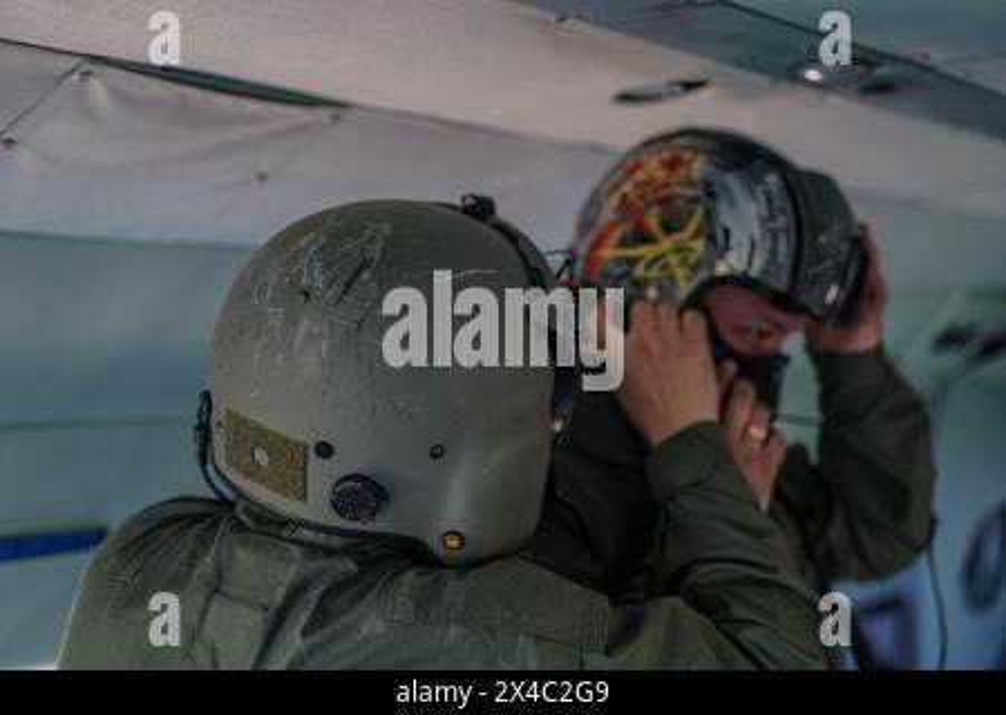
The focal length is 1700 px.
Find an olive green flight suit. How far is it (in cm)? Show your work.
Pixel: (450, 611)
Opposite edges: (74, 604), (805, 584)
Apparent size = √((805 − 74)² + (604 − 584)²) = 731 px
Real size ≈ 54.0 cm
Depth = focal length × real size ÷ apparent size = 1700 × 54.0 ÷ 731 = 125.6 cm
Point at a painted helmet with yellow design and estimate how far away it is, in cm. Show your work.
Pixel: (720, 226)
Opposite edges: (584, 208), (861, 244)
Apparent size = √((861 − 584)² + (244 − 208)²) = 279 px
Real size ≈ 28.5 cm
Depth = focal length × real size ÷ apparent size = 1700 × 28.5 ÷ 279 = 173.7 cm
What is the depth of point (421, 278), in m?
1.256
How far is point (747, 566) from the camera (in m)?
1.346
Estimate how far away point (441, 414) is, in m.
1.246
